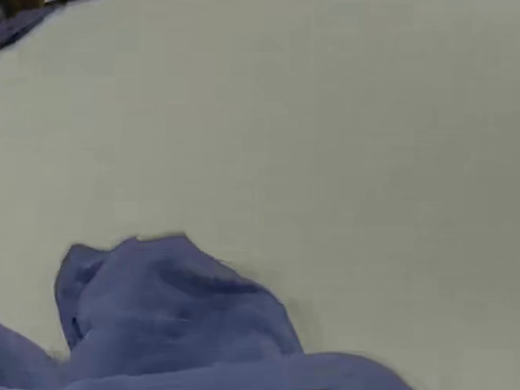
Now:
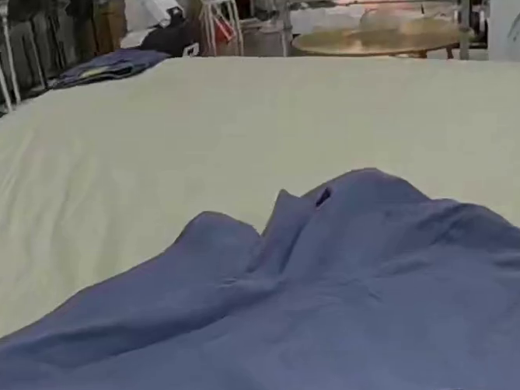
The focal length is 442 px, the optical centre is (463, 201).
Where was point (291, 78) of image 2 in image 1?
[151, 2]
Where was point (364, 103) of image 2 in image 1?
[204, 13]
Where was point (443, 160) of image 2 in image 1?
[252, 63]
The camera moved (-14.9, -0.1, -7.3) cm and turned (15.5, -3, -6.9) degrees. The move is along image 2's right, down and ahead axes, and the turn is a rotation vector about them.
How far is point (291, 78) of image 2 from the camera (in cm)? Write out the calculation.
Same point in image 1: (151, 2)
Lens distortion: too large to triangulate
Estimated depth ~ 77.4 cm
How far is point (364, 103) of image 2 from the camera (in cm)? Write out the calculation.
Same point in image 1: (204, 13)
Lens distortion: too large to triangulate
Estimated depth ~ 64.6 cm
